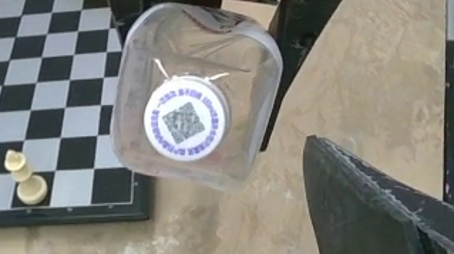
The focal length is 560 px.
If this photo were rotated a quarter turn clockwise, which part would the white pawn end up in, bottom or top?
top

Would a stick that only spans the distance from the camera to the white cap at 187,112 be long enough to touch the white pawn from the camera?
no

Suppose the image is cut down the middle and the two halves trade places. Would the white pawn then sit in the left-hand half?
no

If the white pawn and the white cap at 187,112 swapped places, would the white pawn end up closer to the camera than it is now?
yes

